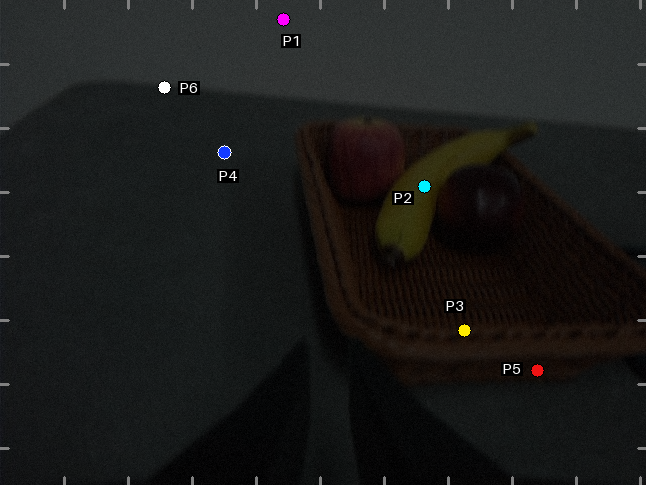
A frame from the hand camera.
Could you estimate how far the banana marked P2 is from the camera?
Roughly 368 millimeters.
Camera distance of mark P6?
Roughly 678 millimeters.
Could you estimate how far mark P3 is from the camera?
Roughly 217 millimeters.
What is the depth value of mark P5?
Roughly 265 millimeters.
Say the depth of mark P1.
Roughly 646 millimeters.
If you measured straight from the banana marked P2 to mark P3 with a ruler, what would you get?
Roughly 175 millimeters.
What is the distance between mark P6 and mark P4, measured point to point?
Roughly 247 millimeters.
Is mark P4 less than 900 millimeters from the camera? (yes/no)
Yes.
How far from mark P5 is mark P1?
Roughly 574 millimeters.
